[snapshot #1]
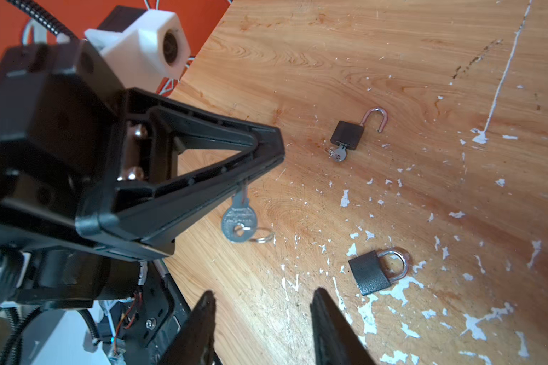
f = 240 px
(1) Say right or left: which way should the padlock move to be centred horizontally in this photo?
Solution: left
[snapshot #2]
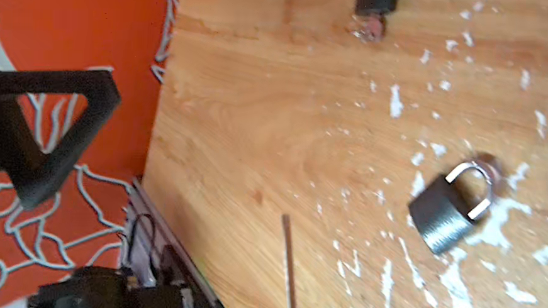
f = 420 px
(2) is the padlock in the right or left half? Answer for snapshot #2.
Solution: right
